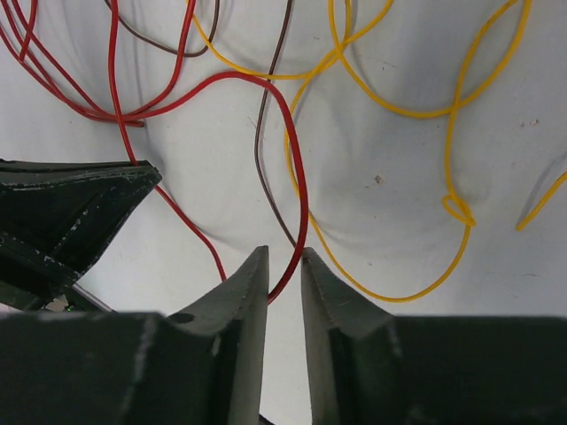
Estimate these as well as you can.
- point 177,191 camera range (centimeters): 24.0
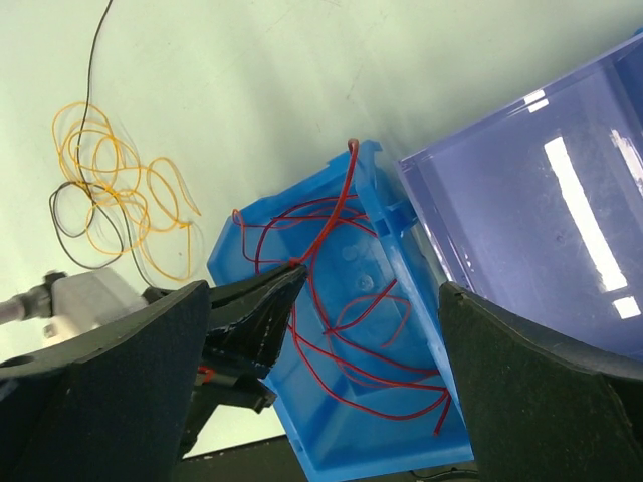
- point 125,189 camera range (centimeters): 48.3
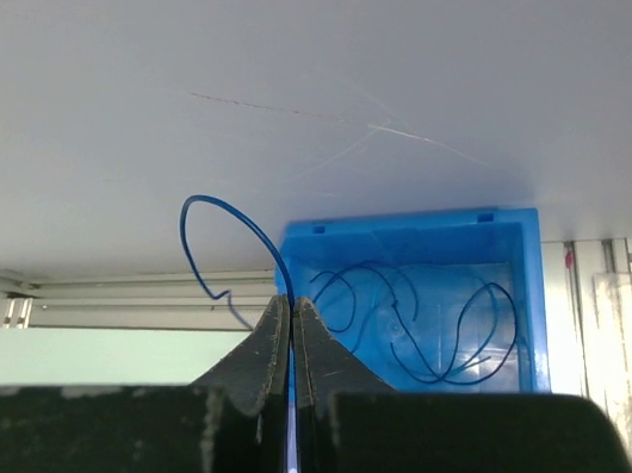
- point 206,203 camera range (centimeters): 37.5
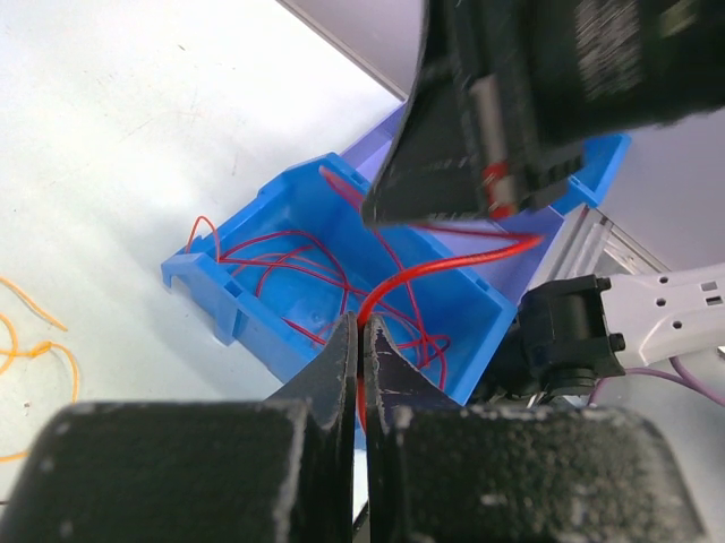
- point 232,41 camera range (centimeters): 54.4
